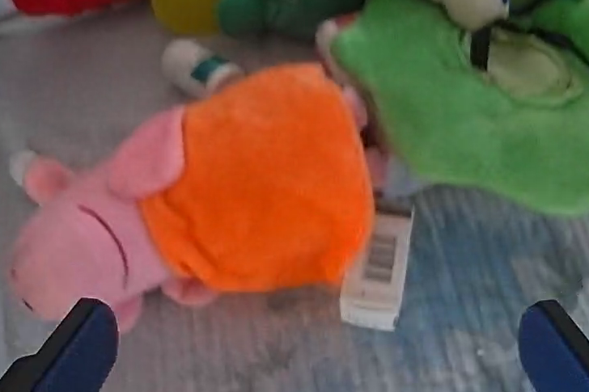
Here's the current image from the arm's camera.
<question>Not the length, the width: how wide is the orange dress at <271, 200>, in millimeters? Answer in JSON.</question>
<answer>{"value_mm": 97}</answer>
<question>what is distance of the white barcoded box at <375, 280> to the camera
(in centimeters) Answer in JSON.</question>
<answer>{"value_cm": 23.4}</answer>
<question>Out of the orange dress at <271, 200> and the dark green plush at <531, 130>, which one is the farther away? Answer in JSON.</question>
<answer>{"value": "dark green plush"}</answer>
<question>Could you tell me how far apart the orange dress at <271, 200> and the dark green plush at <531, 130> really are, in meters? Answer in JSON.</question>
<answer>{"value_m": 0.135}</answer>
